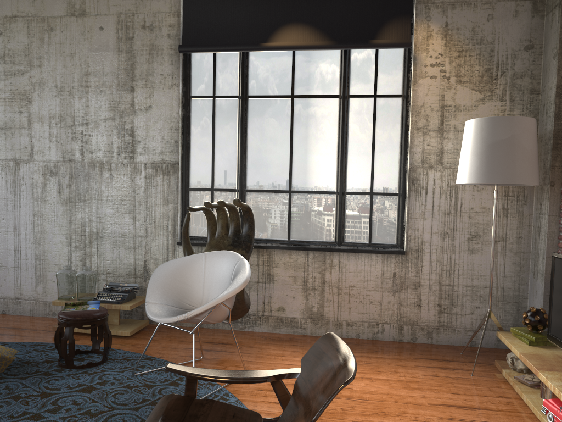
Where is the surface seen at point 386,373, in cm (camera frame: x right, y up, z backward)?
(92, -128, -424)

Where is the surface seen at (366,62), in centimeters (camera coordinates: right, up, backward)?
(91, 175, -518)

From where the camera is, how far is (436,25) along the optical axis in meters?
4.95

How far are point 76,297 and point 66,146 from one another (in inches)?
69.0

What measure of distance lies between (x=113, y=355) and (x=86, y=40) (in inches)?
139

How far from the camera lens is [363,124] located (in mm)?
5223

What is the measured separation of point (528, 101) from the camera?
4.86 metres

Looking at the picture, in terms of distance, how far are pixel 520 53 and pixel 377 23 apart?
1.44 meters

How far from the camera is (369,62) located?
204 inches

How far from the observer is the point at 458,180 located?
4400mm

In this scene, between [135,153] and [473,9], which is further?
[135,153]

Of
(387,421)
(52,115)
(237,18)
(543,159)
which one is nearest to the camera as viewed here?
(387,421)

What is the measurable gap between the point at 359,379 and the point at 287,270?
5.23 ft

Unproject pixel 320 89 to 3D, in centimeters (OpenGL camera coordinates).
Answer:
(43, 148, -528)

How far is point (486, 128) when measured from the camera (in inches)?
164

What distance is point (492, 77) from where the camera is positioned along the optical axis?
193 inches

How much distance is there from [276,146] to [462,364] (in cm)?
291

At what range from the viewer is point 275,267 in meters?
5.36

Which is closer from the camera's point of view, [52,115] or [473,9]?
[473,9]

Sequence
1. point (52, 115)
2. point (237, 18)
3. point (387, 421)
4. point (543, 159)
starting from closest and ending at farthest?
point (387, 421) < point (543, 159) < point (237, 18) < point (52, 115)

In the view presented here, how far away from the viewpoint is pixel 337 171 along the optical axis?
529 centimetres

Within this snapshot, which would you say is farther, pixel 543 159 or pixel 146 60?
pixel 146 60

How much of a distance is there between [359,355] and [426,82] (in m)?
2.83
